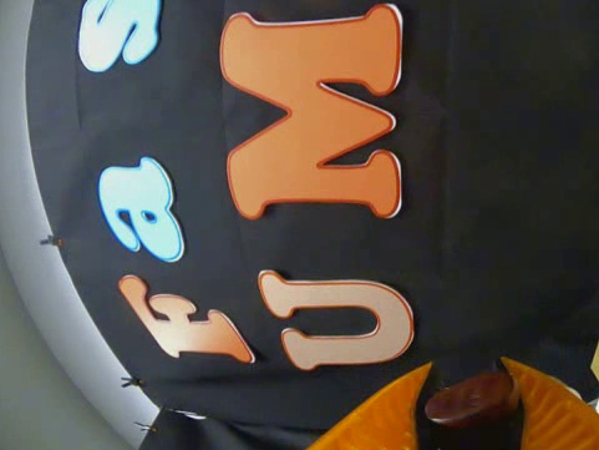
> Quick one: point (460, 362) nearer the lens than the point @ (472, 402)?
no
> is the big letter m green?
no, it's orange
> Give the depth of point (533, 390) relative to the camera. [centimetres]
10.1 centimeters
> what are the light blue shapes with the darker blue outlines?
they're cutout letters, an s and an a.
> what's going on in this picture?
orange and blue cutout letters are stuck on a black backing, seen sideways, with orange gripper fingers and a dark reddish-brown object at the bottom right.
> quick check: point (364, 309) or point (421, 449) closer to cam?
point (421, 449)
